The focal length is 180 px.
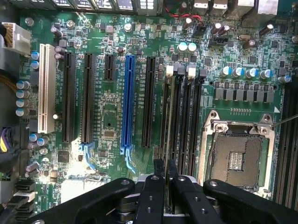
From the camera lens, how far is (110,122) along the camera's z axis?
7.45 inches

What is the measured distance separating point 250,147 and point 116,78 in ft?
0.512

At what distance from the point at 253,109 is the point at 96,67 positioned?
167 mm

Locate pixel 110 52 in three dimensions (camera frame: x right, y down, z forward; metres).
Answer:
(-0.038, -0.062, 0.184)

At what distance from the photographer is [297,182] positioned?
0.628 feet

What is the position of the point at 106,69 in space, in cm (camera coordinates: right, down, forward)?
(-4.0, -4.3, 17.7)

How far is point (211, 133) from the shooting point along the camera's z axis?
0.616 feet

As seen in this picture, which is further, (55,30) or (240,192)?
(55,30)

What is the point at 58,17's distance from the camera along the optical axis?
181 mm

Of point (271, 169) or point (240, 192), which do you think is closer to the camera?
point (240, 192)

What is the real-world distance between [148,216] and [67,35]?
7.19 inches

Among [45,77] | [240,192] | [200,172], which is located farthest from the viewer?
[200,172]

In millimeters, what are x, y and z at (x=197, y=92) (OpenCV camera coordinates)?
(49, -21, 183)

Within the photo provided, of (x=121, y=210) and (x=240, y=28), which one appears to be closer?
(x=121, y=210)

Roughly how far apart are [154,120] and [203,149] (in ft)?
0.195

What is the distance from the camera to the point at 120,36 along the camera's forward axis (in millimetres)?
183

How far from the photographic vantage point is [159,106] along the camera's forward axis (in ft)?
0.616

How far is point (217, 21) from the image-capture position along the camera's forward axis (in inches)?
7.14

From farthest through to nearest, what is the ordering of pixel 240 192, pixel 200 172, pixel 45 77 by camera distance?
pixel 200 172, pixel 45 77, pixel 240 192

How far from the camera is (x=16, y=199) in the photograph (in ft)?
0.592

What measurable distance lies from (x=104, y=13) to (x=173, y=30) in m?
0.072

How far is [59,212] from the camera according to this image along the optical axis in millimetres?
75
